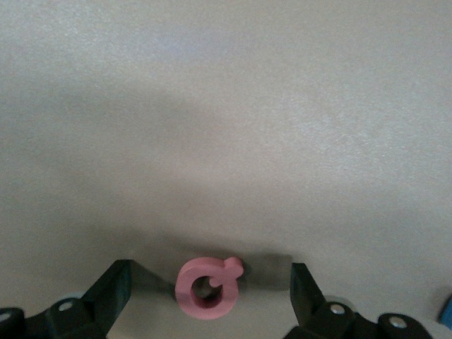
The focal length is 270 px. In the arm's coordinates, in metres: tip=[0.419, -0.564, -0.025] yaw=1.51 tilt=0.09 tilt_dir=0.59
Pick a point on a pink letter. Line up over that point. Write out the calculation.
Pink letter: pixel (209, 287)
Spot straight below the gripper: (211, 276)
Error right in the picture ~ -0.001 m
Error up in the picture ~ 0.001 m
Picture right, in the arm's axes = (cos(yaw), sin(yaw)) = (cos(1.51), sin(1.51)) = (0.061, 0.998)
Picture up, in the arm's axes = (-sin(yaw), cos(yaw)) = (-0.998, 0.061)
Move = error right * picture right + error up * picture up = -0.001 * (0.061, 0.998) + 0.001 * (-0.998, 0.061) = (-0.001, -0.001) m
Target = tip + move = (0.419, -0.564) + (-0.001, -0.001) = (0.418, -0.565) m
Distance to move = sqrt((-0.001)**2 + (-0.001)**2) = 0.001 m
Lined up before moving (within 0.02 m)? 0.001 < 0.02, so yes
